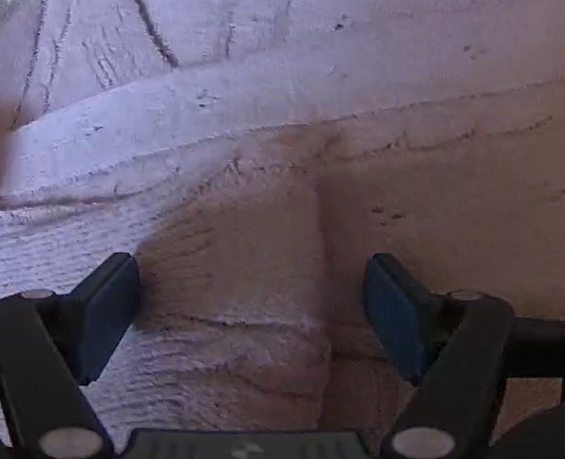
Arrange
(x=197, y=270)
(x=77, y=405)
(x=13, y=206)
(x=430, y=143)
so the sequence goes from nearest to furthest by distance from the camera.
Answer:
(x=77, y=405) → (x=197, y=270) → (x=430, y=143) → (x=13, y=206)

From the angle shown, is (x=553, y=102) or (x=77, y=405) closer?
(x=77, y=405)

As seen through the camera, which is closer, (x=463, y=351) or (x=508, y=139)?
(x=463, y=351)

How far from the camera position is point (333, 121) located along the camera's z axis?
0.21 metres

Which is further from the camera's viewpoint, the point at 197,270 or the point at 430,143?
the point at 430,143

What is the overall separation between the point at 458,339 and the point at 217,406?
0.229ft

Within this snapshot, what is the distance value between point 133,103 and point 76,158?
3.4cm

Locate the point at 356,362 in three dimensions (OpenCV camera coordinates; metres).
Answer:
(0.020, 0.036, 0.155)

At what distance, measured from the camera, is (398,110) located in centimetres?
20.2

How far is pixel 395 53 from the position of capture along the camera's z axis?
0.702ft

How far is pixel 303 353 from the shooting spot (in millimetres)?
144

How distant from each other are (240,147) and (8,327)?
0.13 m

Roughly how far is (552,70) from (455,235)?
70 mm

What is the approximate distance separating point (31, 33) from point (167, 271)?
0.691 ft

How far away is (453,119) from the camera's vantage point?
0.19 m

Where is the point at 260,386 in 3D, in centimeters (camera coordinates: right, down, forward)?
(-0.5, 3.7, 13.8)

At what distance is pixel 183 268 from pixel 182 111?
9.3 centimetres

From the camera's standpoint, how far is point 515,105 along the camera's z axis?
0.19 meters

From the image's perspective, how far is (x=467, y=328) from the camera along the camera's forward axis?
0.291ft

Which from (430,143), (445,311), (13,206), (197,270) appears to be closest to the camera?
(445,311)

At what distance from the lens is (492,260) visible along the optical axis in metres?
0.17

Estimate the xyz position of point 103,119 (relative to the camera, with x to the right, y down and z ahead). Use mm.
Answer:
(-76, -45, 243)

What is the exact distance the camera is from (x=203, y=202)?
17.0cm
